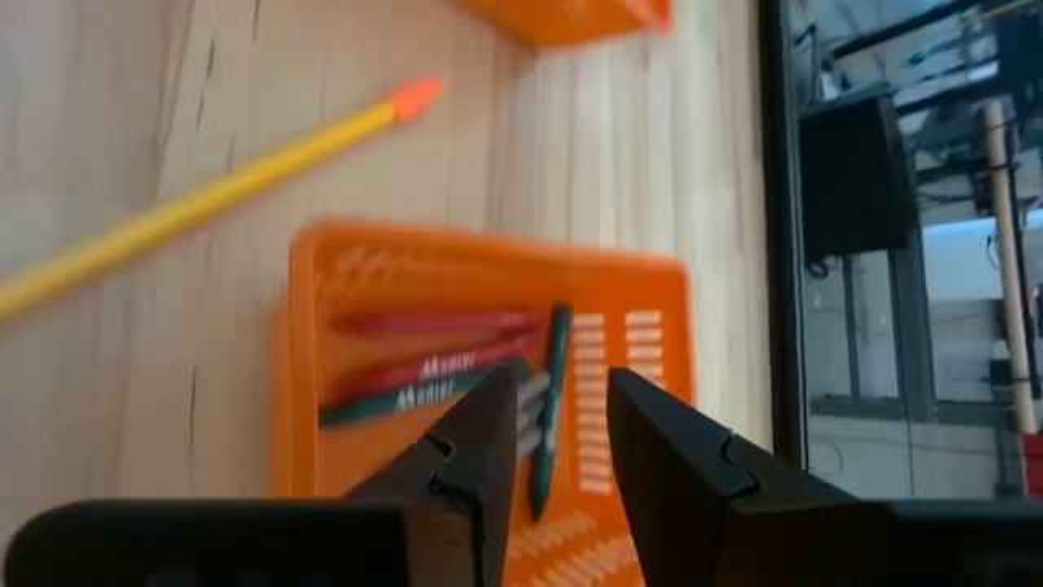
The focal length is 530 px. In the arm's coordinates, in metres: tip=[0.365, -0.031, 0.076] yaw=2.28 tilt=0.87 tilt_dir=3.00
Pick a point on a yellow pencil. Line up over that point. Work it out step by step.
Yellow pencil: at (59, 274)
Where the gripper would land: (378, 387)
Error right in the picture ≈ -0.081 m
Error up in the picture ≈ 0.024 m
Picture right, in the arm's axes = (cos(yaw), sin(yaw)) = (cos(2.28), sin(2.28)) = (-0.651, 0.759)
Picture up, in the arm's axes = (-sin(yaw), cos(yaw)) = (-0.759, -0.651)
Move = error right × picture right + error up × picture up = -0.081 × (-0.651, 0.759) + 0.024 × (-0.759, -0.651) = (0.035, -0.077) m
Target = tip + move = (0.365, -0.031) + (0.035, -0.077) = (0.400, -0.108) m
Distance to move = √(0.035² + (-0.077)²) = 0.085 m
Lined up to begin with (within 0.02 m)? 0.085 ≥ 0.02, so no
